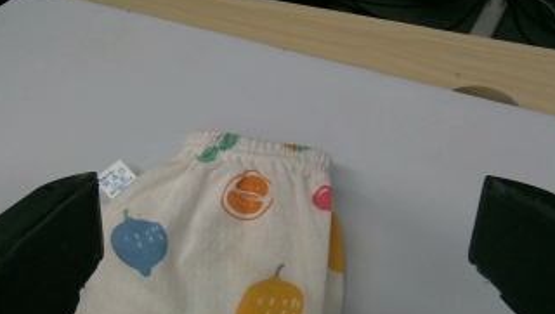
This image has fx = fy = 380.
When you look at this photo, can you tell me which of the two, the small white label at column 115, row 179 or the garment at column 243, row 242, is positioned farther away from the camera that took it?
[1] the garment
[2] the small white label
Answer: 2
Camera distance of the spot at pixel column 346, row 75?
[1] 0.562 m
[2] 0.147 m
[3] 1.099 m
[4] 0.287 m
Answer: 4
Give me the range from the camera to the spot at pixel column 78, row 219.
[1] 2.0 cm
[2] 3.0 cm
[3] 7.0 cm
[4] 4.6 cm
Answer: 3
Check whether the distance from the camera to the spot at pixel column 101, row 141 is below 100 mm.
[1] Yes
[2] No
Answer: 2
